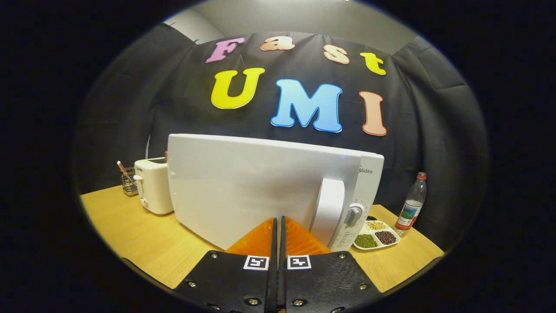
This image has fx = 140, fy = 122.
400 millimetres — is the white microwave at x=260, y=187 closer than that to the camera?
yes
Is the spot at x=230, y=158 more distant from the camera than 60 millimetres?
yes
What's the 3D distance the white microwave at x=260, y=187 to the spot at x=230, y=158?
about 54 millimetres
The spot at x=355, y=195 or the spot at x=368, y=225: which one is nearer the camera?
the spot at x=355, y=195
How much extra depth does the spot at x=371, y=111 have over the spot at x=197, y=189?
about 414 millimetres
